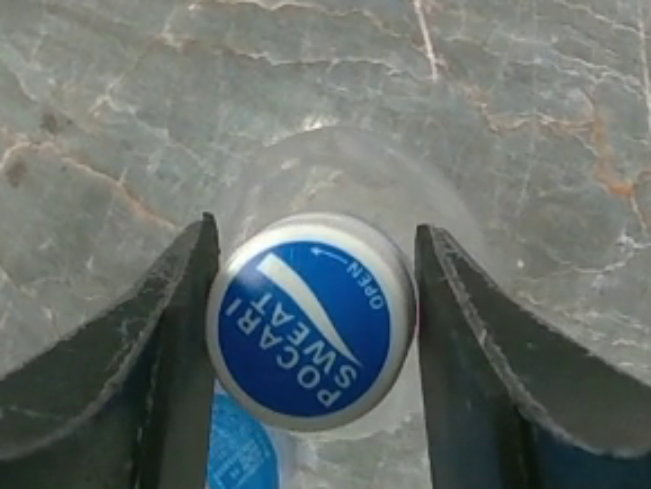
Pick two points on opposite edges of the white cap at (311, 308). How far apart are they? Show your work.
Physical size ≈ 3.1 cm
Edges: (311, 215), (311, 431)
Apparent size = 431 - 215 = 216 px
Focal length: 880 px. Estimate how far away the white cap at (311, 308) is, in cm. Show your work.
Depth = focal length * physical size / apparent size = 880 * 3.1 / 216 = 12.6 cm
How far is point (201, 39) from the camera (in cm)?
35.6
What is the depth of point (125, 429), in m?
0.076
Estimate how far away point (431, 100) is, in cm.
33.7
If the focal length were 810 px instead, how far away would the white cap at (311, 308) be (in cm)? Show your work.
Depth = focal length * physical size / apparent size = 810 * 3.1 / 216 = 11.6 cm
